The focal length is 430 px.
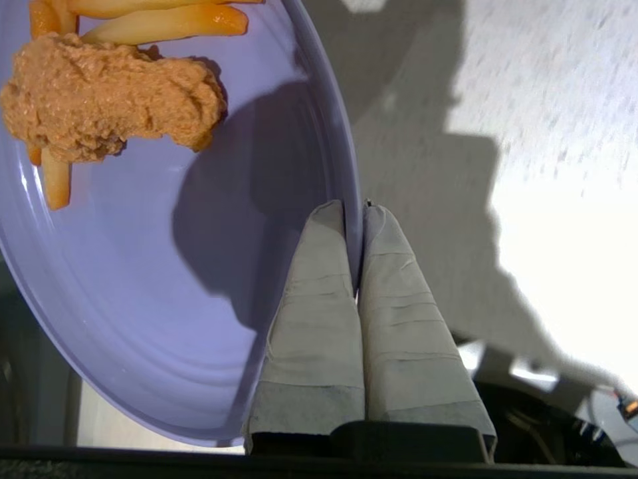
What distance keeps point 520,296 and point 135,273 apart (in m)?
0.234

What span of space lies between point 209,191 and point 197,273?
0.038 m

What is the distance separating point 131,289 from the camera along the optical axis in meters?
0.199

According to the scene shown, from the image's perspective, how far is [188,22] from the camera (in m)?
0.141

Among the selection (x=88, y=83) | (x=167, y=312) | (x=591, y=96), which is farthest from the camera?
(x=591, y=96)

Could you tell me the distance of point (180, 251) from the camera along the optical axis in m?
0.186

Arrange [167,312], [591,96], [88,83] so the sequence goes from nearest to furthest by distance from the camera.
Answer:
1. [88,83]
2. [167,312]
3. [591,96]

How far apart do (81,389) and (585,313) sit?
1.464ft

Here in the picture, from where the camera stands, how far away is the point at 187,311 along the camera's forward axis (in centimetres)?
19.1

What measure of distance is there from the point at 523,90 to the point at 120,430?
456 millimetres

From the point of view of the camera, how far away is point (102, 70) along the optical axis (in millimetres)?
138

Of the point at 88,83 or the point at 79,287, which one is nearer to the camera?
the point at 88,83

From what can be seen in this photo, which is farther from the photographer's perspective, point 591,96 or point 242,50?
point 591,96

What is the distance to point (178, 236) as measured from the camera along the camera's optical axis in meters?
0.184

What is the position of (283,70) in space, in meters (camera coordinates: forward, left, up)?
(0.139, 0.012, 0.055)

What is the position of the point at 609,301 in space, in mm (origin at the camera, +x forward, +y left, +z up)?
(263, -177, -38)

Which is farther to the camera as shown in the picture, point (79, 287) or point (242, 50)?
point (79, 287)

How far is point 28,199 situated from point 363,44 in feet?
0.725

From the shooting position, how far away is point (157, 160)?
176mm

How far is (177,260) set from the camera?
18.8 cm

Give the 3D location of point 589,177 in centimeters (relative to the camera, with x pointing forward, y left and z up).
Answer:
(25.8, -16.2, 3.7)

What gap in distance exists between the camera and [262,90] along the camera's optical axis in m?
0.145

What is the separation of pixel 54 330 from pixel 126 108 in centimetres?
12.1
